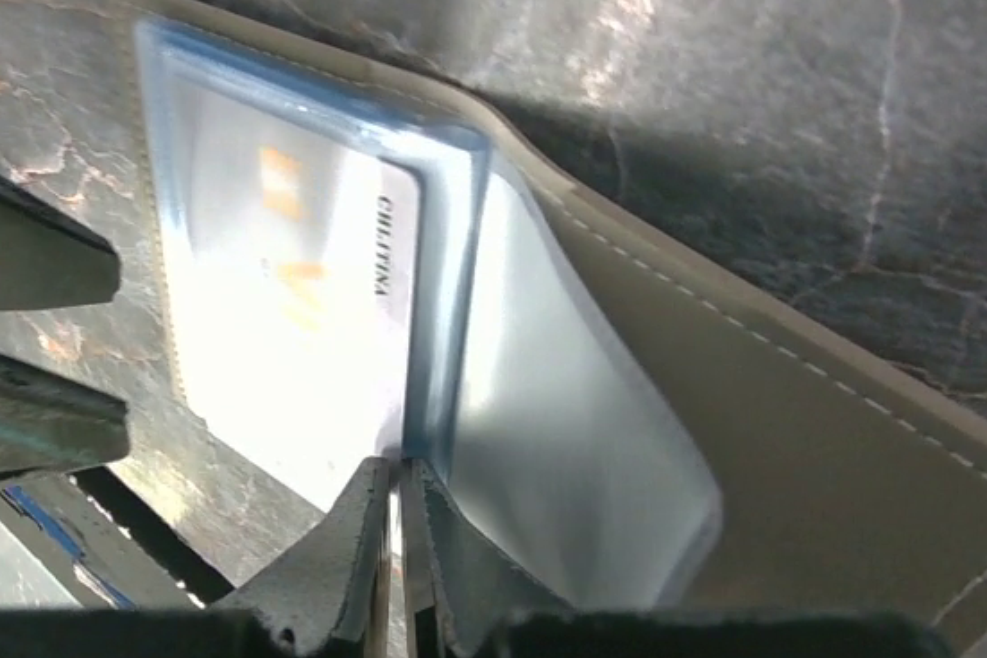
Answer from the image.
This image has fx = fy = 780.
Query: Before grasping the card holder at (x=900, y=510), does the gripper need to go left?
Result: no
Query: Side of the whitish credit card with respect to the end effector: left or right?
Result: left
